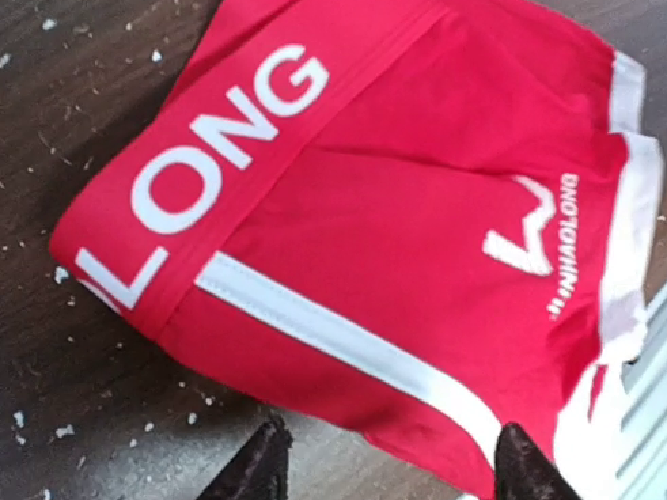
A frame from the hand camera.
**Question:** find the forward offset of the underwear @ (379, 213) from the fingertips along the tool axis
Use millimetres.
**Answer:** 51

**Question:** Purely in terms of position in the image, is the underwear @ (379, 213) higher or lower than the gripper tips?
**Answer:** higher

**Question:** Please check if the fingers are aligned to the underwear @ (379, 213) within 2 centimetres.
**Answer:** no

